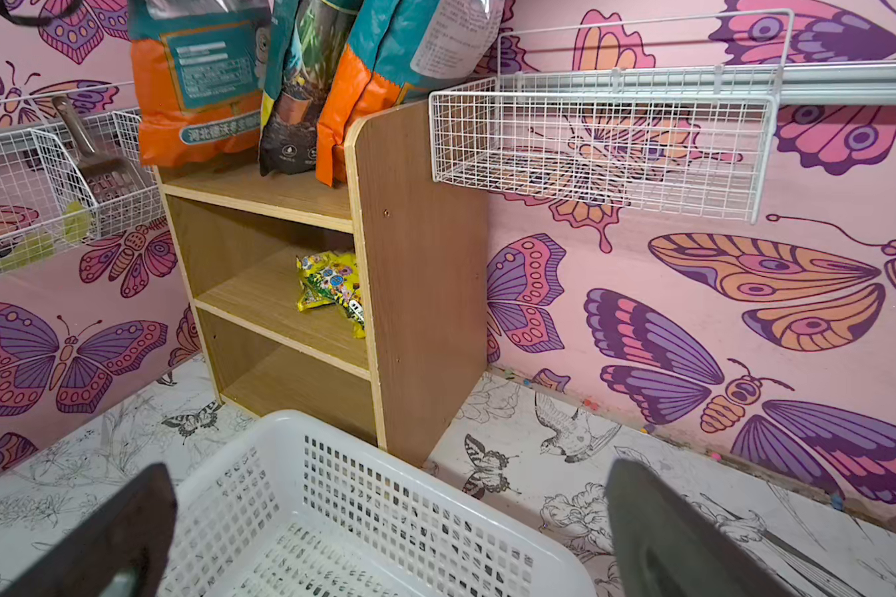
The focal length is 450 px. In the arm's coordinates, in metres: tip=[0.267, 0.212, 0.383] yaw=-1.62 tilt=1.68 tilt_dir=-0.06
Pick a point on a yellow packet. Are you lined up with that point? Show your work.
Yellow packet: pixel (329, 287)
Spot straight below the gripper: below the picture
Offset right in the picture ≈ -0.087 m
Offset up in the picture ≈ 0.402 m
Picture right, in the arm's axes = (cos(yaw), sin(yaw)) = (cos(-1.62), sin(-1.62)) = (-0.049, -0.999)
Picture up, in the arm's axes = (-sin(yaw), cos(yaw)) = (0.999, -0.049)
Move = offset right × picture right + offset up × picture up = -0.087 × (-0.049, -0.999) + 0.402 × (0.999, -0.049) = (0.406, 0.067) m
New position = tip + move = (0.267, 0.212) + (0.406, 0.067) = (0.673, 0.279) m
Distance to move = √(0.406² + 0.067²) = 0.411 m
Lined up (within 0.02 m)? 0.411 ≥ 0.02, so no
